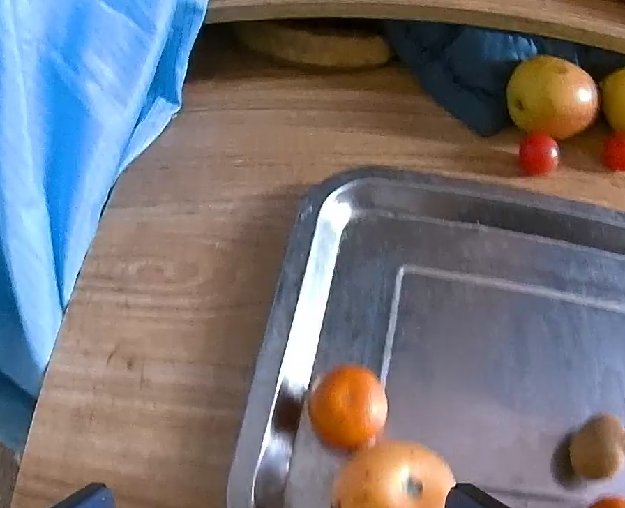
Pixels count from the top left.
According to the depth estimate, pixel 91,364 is 0.23 meters from the camera.
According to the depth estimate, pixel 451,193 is 0.25 meters from the camera.
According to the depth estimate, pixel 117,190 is 0.29 meters from the camera.
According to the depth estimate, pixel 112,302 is 0.24 meters from the camera.
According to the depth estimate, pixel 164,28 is 0.26 meters from the camera.
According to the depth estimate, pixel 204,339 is 0.23 meters from the camera.
